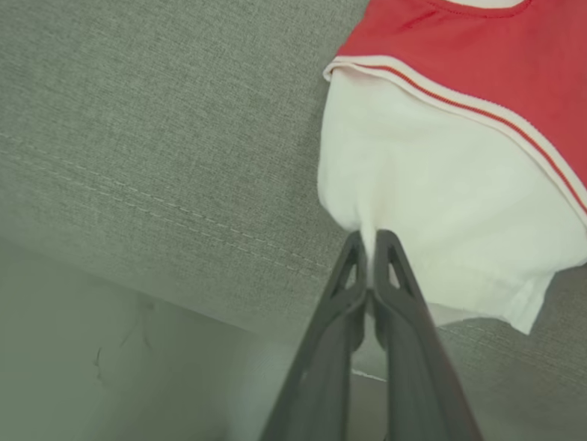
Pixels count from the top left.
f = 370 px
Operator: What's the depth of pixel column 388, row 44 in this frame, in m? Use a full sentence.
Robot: In camera coordinates, pixel column 388, row 44 has a depth of 0.159 m.
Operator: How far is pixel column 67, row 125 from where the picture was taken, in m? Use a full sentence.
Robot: The camera is separated from pixel column 67, row 125 by 0.185 m.
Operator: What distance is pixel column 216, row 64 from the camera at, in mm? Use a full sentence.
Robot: Pixel column 216, row 64 has a depth from the camera of 183 mm.
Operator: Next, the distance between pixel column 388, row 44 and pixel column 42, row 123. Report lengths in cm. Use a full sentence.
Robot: Pixel column 388, row 44 and pixel column 42, row 123 sit about 16.2 cm from each other.
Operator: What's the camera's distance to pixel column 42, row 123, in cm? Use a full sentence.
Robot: The camera is separated from pixel column 42, row 123 by 18.6 cm.
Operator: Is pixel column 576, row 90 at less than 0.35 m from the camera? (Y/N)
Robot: Y
